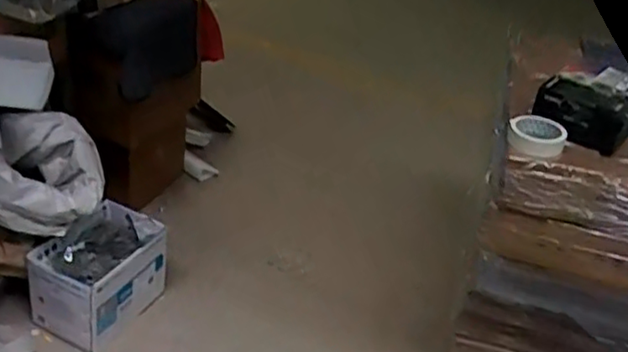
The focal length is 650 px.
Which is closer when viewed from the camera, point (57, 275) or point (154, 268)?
point (57, 275)

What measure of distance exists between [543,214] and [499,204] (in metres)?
0.077

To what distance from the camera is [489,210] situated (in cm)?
119.0

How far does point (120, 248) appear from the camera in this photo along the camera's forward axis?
1.798 m

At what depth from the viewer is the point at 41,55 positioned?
4.504ft

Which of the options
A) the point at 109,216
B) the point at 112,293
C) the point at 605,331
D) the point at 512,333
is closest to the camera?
the point at 605,331

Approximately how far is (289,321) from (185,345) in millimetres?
311

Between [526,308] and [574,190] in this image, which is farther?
[526,308]

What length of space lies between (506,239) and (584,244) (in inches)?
5.33

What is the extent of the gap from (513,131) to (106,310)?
112.5cm

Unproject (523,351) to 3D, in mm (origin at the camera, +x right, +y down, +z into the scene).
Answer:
(489, 411, 1517)

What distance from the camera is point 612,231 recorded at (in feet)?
3.727

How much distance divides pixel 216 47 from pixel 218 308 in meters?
0.844

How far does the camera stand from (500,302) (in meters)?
1.447

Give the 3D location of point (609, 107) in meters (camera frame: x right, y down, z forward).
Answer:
(0.519, -0.120, 1.143)

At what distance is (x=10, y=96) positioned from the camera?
1.410 meters

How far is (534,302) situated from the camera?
1.408 m

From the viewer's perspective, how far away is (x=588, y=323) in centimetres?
136.5

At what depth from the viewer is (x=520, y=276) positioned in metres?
1.369

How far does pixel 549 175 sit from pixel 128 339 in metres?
1.191

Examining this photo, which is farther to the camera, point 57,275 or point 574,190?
point 57,275

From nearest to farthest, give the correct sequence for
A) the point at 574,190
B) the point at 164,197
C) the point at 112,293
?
the point at 574,190 → the point at 112,293 → the point at 164,197

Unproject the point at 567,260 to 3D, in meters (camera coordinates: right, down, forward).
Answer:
(0.468, 0.156, 1.202)
